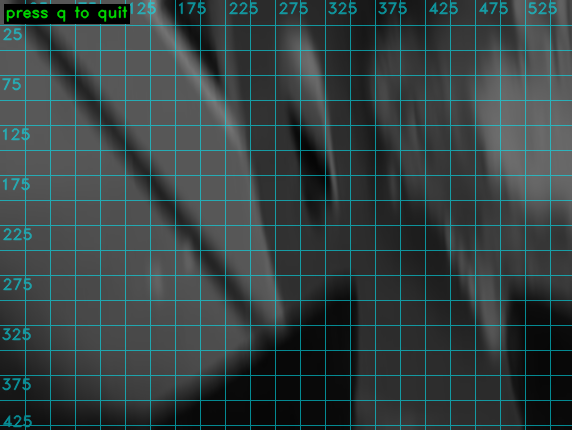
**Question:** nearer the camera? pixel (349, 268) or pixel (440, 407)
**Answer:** pixel (440, 407)

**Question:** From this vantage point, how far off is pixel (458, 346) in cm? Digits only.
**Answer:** 19

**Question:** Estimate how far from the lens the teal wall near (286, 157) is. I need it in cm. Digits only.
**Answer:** 19

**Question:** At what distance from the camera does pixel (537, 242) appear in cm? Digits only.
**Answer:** 18

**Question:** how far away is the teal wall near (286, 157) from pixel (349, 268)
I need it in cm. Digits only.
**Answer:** 5

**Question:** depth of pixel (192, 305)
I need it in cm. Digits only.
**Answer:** 167

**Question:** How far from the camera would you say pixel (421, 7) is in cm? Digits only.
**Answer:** 17

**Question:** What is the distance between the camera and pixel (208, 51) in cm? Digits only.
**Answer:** 27

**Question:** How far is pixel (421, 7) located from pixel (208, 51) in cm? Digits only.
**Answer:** 13

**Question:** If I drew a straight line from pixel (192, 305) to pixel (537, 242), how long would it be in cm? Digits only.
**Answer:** 155

